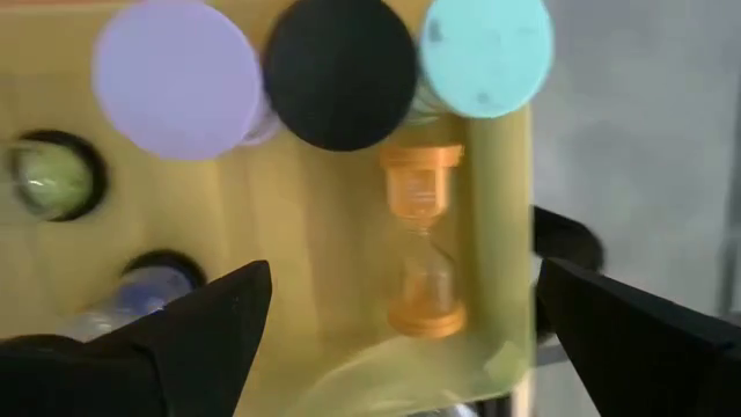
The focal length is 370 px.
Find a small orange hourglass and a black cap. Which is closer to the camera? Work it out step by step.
Small orange hourglass: pixel (428, 308), depth ≈ 19.7 cm
Black cap: pixel (340, 57), depth ≈ 10.7 cm
Compare the depths: 10.7 < 19.7
Answer: black cap
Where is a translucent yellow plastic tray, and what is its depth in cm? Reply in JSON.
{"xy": [281, 203], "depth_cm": 21.2}
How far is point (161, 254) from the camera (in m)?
0.205
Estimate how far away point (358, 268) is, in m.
0.226
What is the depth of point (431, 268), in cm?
20.3
